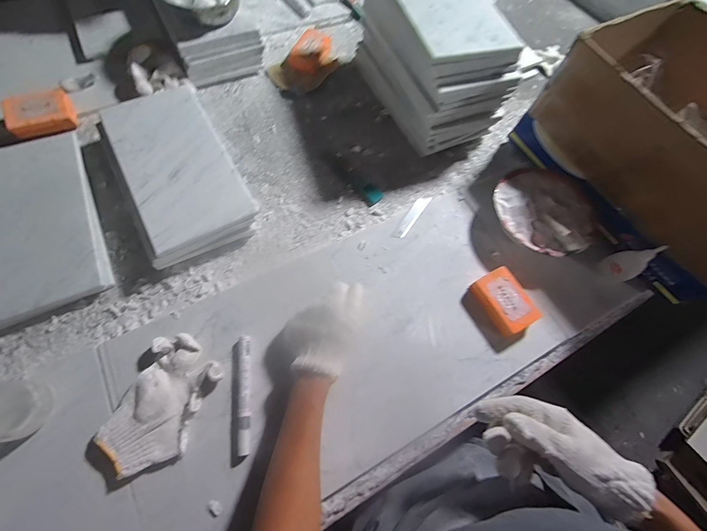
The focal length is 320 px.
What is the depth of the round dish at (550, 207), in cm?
53.6
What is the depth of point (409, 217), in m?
0.549
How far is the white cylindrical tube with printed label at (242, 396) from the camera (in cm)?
41.4
